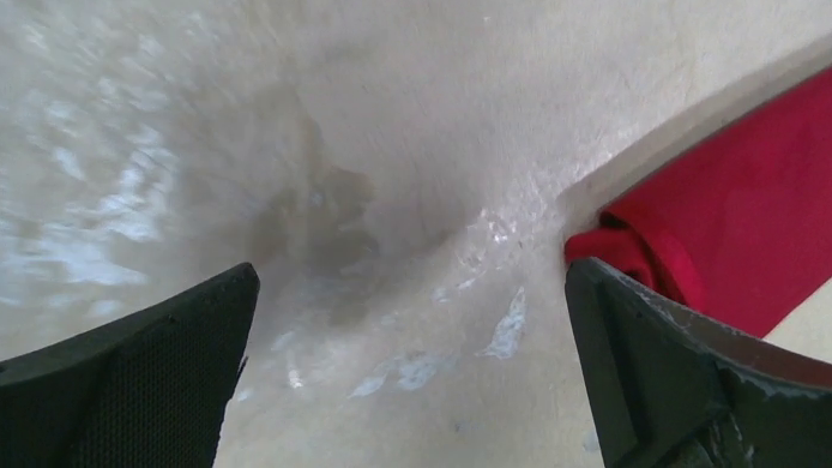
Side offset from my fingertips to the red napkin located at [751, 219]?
About 4.7 inches to the right.

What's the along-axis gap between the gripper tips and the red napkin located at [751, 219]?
Roughly 1.4 inches ahead of the tips.

